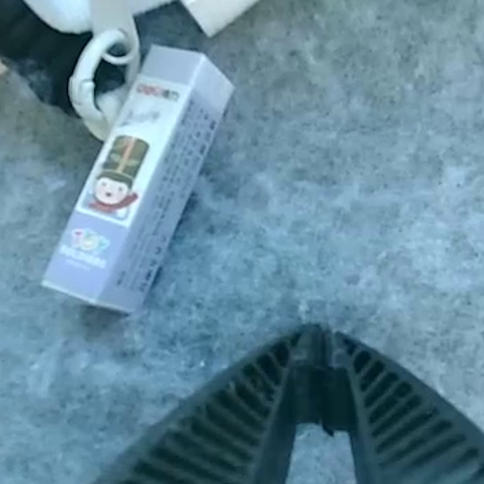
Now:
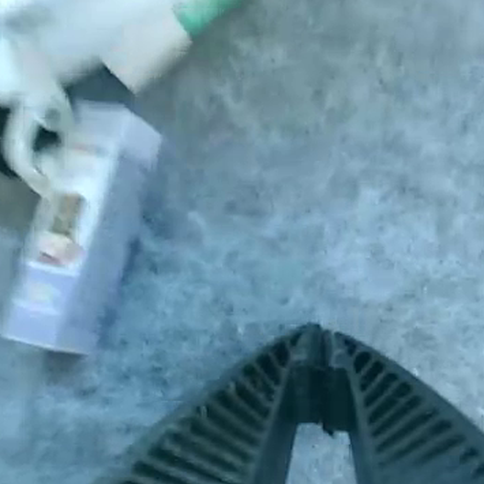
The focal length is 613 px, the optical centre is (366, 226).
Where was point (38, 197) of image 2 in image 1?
[94, 137]
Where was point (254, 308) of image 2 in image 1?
[318, 285]
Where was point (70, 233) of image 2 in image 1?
[126, 181]
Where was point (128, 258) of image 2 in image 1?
[184, 214]
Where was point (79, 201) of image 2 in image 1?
[142, 147]
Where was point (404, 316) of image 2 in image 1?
[483, 312]
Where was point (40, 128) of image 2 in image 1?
[104, 62]
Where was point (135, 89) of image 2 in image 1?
[210, 32]
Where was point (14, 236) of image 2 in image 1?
[65, 178]
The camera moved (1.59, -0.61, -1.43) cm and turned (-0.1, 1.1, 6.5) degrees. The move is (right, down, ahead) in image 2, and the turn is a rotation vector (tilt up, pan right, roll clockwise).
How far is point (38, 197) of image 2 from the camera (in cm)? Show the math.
Match in image 1: (94, 137)
Lens distortion: small
Without the rotation = (94, 137) rotated by (0.1, -1.1, -6.5) degrees = (71, 167)
Parallax in x = 71 - 38 = 33 px
Pixels from centre = 71 - 366 = -295 px
Depth = (focal length * move right - pixels from centre * move ahead) / parallax = (613 * 1.59 - (-295) * (-1.43)) / 33 = (974.67 - 421.85) / 33 = 552.82 / 33 = 16.8 cm
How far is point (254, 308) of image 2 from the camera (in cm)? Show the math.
Match in image 1: (318, 285)
Lens distortion: small
Without the rotation = (318, 285) rotated by (0.1, -1.1, -6.5) degrees = (313, 290)
Parallax in x = 313 - 254 = 59 px
Pixels from centre = 313 - 366 = -53 px
Depth = (focal length * move right - pixels from centre * move ahead) / parallax = (613 * 1.59 - (-53) * (-1.43)) / 59 = (974.67 - 75.79) / 59 = 898.88 / 59 = 15.2 cm
